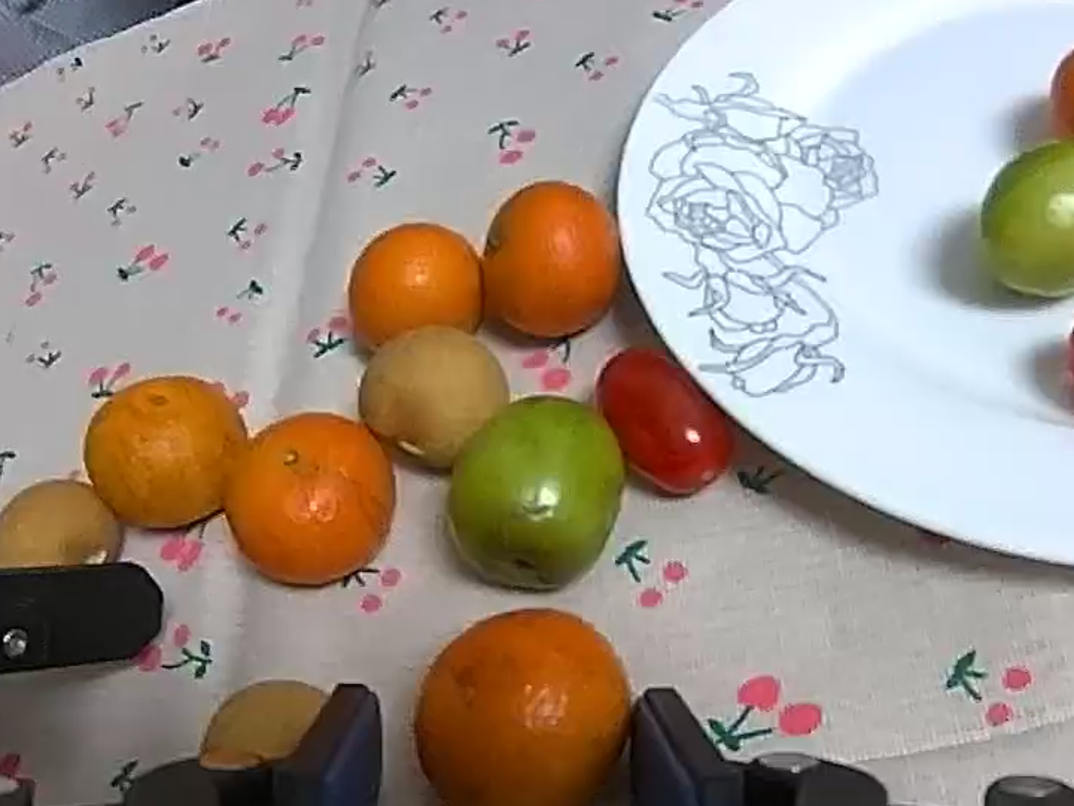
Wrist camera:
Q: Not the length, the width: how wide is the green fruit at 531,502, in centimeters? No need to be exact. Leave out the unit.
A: 3
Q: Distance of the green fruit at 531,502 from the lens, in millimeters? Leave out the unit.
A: 179
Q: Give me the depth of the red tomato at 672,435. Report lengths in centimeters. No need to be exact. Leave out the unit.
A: 19
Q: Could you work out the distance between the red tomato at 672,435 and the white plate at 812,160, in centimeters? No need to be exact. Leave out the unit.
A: 8
